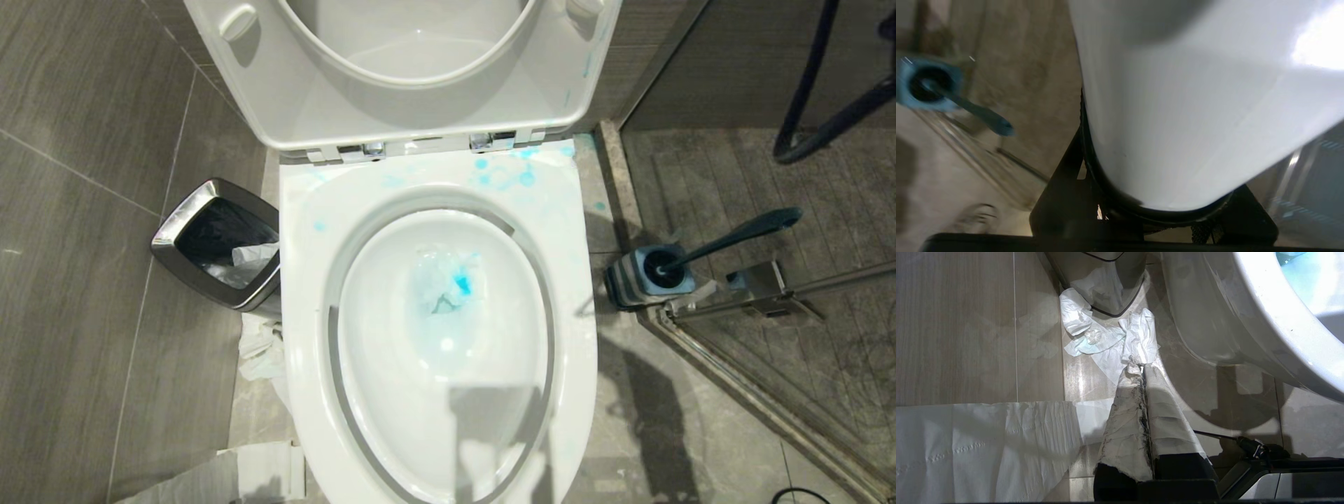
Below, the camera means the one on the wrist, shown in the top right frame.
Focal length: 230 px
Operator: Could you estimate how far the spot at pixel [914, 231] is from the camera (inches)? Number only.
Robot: 27
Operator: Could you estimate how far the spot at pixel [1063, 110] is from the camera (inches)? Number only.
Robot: 41
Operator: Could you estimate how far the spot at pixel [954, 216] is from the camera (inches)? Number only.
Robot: 30
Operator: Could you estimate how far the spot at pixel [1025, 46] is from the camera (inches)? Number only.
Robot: 31
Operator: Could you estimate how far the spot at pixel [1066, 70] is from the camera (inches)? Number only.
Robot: 39
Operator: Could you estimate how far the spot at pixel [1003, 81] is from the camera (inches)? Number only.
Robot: 30
